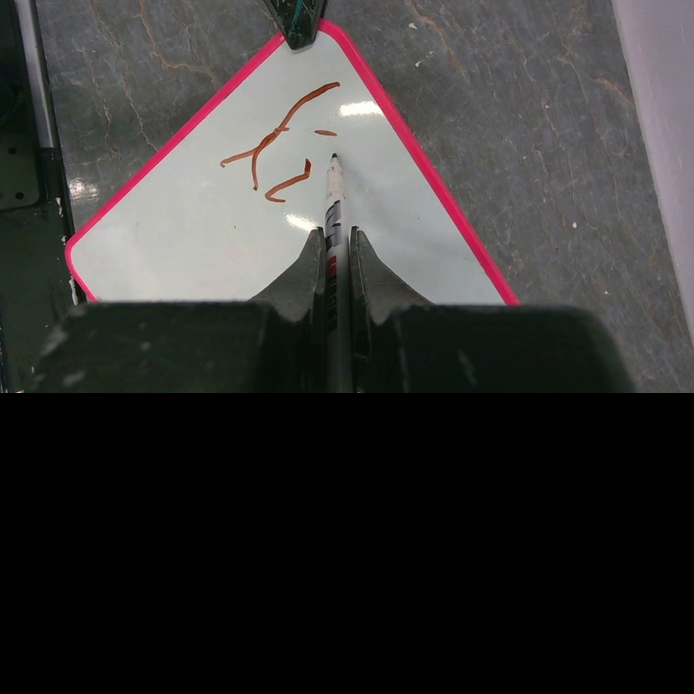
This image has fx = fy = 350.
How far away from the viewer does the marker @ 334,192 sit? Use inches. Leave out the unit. 6.3
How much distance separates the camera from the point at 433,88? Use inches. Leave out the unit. 16.6
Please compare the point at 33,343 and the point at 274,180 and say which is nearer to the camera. point at 274,180
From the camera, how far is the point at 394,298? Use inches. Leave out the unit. 3.0
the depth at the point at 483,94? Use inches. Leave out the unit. 17.3
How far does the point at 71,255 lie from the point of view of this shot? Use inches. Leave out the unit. 11.3
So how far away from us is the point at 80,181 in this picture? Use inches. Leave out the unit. 12.8
